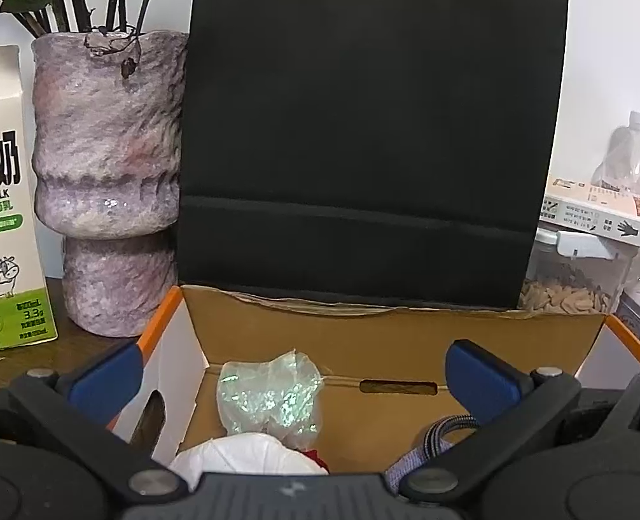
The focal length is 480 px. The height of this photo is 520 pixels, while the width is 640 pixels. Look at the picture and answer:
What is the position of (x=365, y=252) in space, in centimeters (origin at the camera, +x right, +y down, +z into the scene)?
(3.2, -0.5, 32.9)

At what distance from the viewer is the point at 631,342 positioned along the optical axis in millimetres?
290

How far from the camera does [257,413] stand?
0.790 feet

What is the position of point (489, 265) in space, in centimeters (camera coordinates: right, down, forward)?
(12.2, 0.5, 32.8)

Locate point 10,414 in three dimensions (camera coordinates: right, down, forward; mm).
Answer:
(-62, 33, 78)

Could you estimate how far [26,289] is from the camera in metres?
0.318

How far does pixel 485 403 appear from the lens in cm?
11.5

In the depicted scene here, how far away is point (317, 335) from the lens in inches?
12.90

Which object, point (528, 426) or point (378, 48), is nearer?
point (528, 426)

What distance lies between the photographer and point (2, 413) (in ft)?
0.255

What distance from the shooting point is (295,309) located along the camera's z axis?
0.320m

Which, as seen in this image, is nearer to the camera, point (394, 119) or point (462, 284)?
point (394, 119)

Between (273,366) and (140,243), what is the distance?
0.500ft

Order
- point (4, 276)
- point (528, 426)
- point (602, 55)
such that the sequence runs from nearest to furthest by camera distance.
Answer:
point (528, 426)
point (4, 276)
point (602, 55)

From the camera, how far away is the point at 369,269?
0.333 metres

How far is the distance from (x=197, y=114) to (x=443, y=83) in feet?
0.535

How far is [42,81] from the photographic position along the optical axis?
10.78 inches

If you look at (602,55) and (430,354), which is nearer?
(430,354)

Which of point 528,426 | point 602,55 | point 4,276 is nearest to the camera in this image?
point 528,426

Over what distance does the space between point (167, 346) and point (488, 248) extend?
8.86 inches

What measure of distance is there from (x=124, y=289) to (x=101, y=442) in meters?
0.307

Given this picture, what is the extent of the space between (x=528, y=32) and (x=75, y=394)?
0.311 m

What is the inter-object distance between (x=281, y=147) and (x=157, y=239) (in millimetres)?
125
